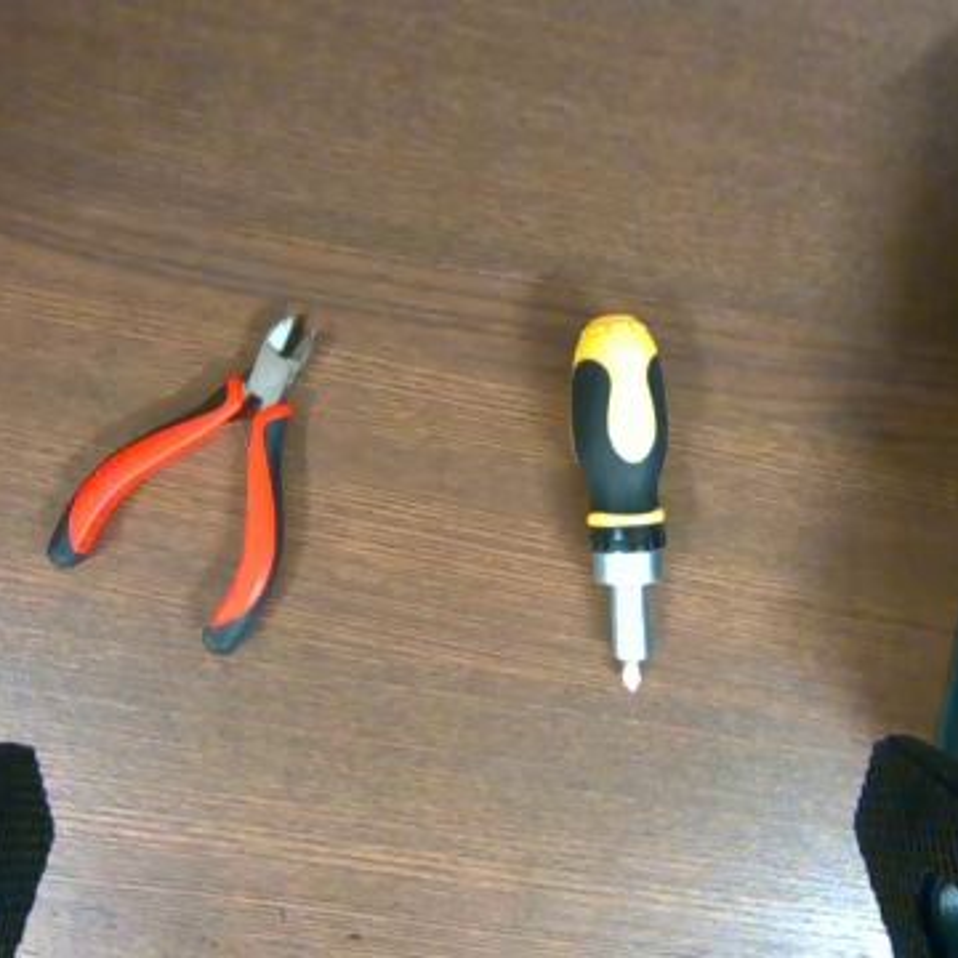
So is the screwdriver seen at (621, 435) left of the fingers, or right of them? right
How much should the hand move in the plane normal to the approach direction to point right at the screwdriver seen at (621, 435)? 5.0cm to the right and 3.2cm down
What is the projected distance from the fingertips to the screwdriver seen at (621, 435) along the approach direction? approx. 17.3cm
